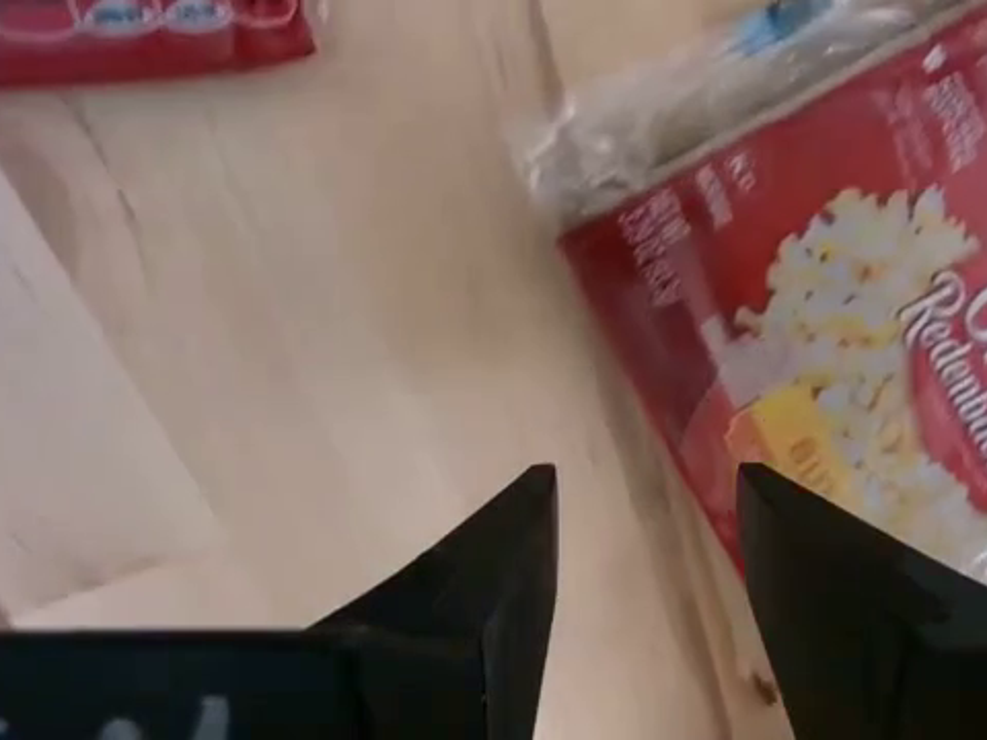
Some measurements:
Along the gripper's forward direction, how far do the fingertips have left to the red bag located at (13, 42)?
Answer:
13mm.
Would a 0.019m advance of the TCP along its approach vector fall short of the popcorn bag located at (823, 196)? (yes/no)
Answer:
yes
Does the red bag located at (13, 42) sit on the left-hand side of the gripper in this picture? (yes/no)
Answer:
yes
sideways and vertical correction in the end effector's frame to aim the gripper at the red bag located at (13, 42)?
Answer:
96mm to the left, 67mm up.
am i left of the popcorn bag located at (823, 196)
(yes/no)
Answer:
yes
